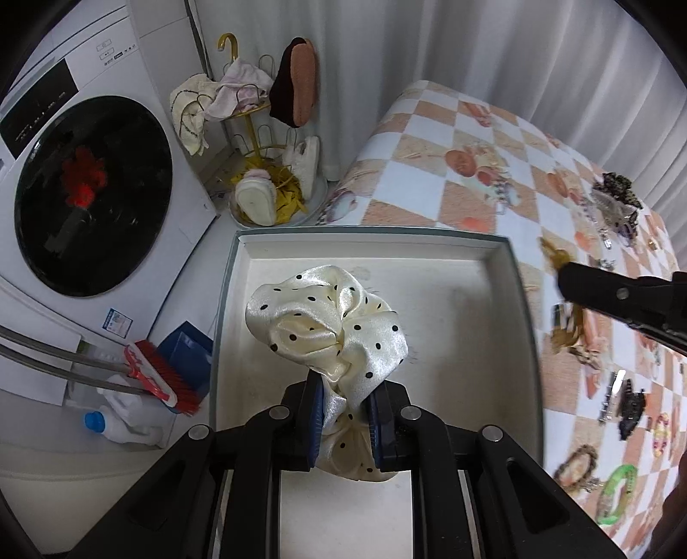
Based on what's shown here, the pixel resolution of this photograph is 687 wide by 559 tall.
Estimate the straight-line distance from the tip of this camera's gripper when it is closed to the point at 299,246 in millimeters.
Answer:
101

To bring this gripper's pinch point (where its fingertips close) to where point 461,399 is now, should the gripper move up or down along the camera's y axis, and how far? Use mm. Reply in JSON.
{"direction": "down", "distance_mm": 40}

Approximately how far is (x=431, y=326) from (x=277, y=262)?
0.417 ft

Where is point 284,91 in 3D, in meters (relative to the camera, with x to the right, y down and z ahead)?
(-0.154, -0.497, 0.500)

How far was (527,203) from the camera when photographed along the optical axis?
0.252m

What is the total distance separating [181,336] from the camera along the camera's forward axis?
0.736 m

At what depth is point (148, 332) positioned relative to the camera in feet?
2.319

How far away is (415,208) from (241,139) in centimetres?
110.6

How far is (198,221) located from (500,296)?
3.079 ft

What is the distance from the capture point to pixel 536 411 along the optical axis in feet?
0.448

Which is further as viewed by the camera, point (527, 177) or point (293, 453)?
point (527, 177)

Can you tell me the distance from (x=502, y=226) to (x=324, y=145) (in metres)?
0.777

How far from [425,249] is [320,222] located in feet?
0.332

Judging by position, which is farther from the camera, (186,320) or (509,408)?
(186,320)

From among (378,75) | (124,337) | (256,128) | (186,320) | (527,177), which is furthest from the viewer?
(256,128)

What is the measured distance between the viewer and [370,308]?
108 millimetres

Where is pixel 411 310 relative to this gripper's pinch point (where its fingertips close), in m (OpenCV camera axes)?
(0.047, -0.023, 0.059)

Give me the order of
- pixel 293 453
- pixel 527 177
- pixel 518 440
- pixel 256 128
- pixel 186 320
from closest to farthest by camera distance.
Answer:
pixel 293 453 < pixel 518 440 < pixel 527 177 < pixel 186 320 < pixel 256 128

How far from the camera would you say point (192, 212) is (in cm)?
76.4

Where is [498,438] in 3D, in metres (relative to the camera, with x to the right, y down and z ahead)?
(0.045, 0.042, 0.060)

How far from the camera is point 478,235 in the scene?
0.610 feet

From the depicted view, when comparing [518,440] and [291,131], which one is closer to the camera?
[518,440]

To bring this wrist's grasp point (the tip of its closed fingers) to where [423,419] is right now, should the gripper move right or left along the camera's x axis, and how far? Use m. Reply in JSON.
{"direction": "right", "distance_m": 0.024}

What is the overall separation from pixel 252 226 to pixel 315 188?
27.1 cm

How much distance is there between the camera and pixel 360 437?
0.309 ft

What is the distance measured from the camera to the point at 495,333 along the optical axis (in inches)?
7.27

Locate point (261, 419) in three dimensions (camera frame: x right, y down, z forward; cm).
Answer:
(-2.7, 3.9, 7.4)
